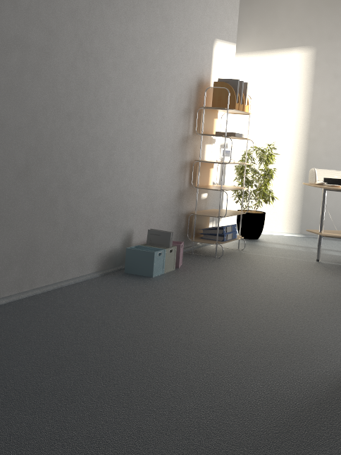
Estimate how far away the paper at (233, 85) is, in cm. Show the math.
Endpoints: (219, 78), (239, 101)
Actual size ≈ 29.5 cm
Size in pixels = √((239 - 219)² + (101 - 78)²) = 30 px
Focal length ≈ 620 px
Distance = focal length · actual size / size in pixels = 620 · 29.5 / 30 = 609.7 cm
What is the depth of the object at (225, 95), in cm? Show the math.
Endpoints: (225, 81), (225, 108)
Actual size ≈ 25.9 cm
Size in pixels = 108 - 81 = 27 px
Distance = focal length · actual size / size in pixels = 620 · 25.9 / 27 = 594.7 cm
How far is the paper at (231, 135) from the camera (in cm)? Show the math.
Endpoints: (214, 133), (243, 135)
Actual size ≈ 28.7 cm
Size in pixels = √((243 - 214)² + (135 - 133)²) = 29 px
Distance = focal length · actual size / size in pixels = 620 · 28.7 / 29 = 613.6 cm
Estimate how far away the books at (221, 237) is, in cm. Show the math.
Endpoints: (200, 238), (237, 235)
Actual size ≈ 36.2 cm
Size in pixels = √((237 - 200)² + (238 - 235)²) = 37 px
Distance = focal length · actual size / size in pixels = 620 · 36.2 / 37 = 606.6 cm
